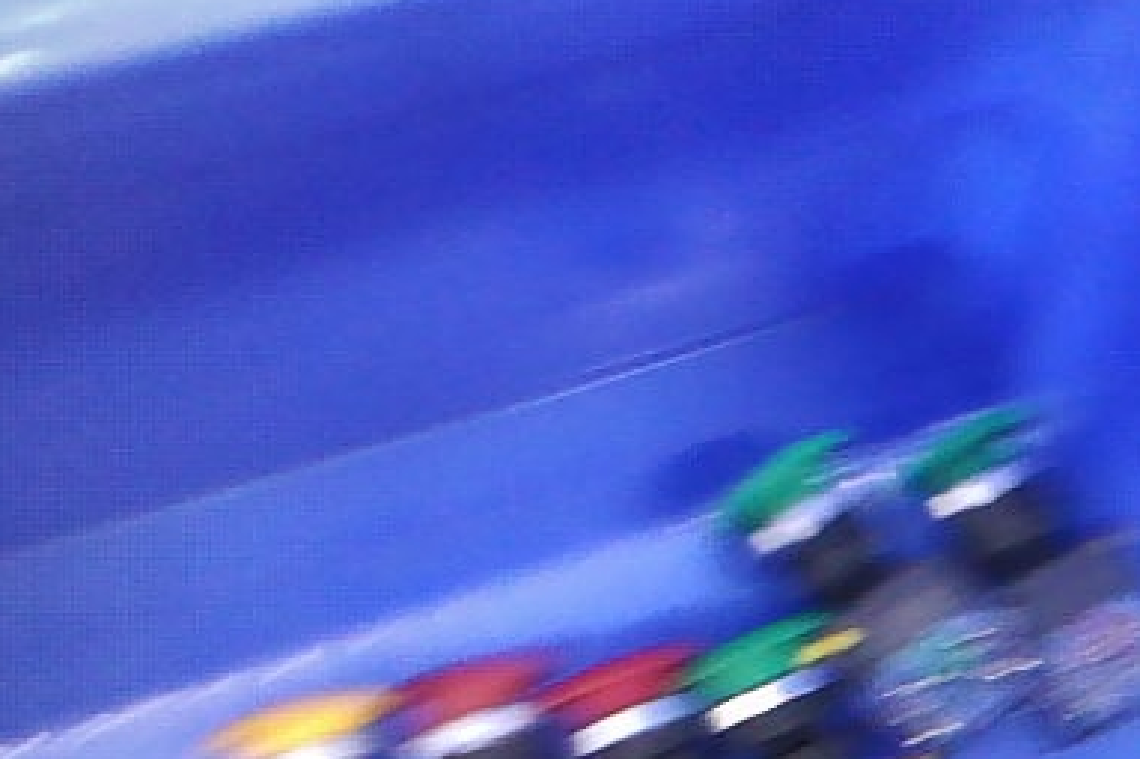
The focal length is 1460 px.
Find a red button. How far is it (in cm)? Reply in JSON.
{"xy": [629, 680], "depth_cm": 32.1}
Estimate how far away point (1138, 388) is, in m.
0.35
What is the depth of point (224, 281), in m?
0.27
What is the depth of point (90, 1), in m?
0.21
